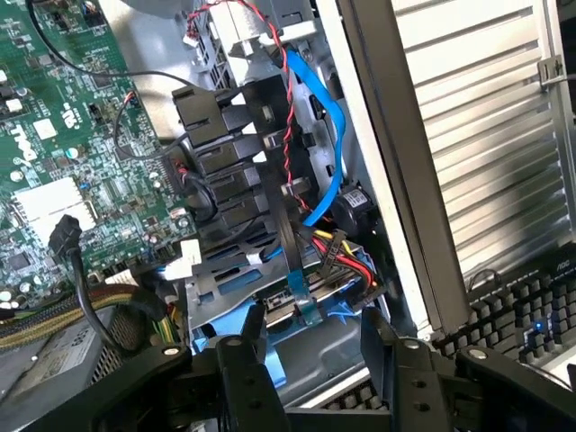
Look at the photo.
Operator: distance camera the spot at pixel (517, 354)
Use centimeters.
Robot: 45.2
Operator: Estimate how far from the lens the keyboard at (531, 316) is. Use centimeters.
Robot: 44.9
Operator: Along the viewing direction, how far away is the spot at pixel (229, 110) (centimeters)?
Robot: 23.9
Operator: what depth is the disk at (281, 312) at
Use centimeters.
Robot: 21.0
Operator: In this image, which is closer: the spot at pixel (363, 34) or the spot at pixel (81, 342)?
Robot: spot at pixel (363, 34)
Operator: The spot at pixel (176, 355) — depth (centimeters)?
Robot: 9.6
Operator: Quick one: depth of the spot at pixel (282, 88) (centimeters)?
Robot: 24.3
